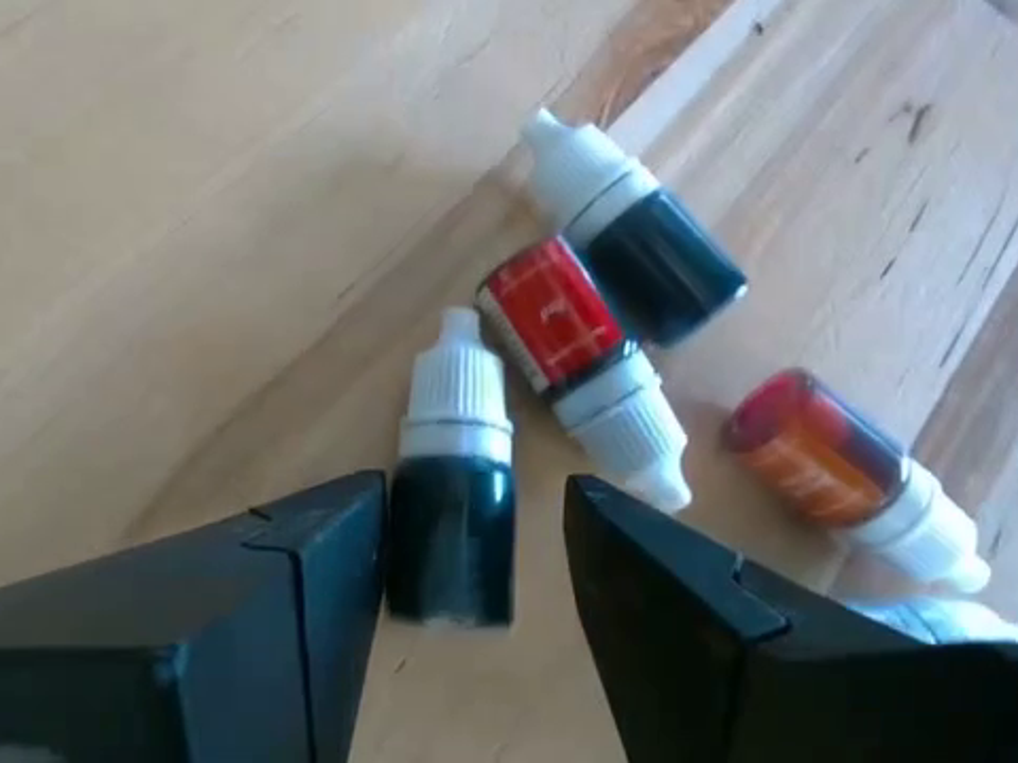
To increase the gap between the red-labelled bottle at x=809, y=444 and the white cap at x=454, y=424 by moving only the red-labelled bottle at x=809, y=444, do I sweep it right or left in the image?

right

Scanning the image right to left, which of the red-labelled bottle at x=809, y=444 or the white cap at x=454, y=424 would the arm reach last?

the white cap

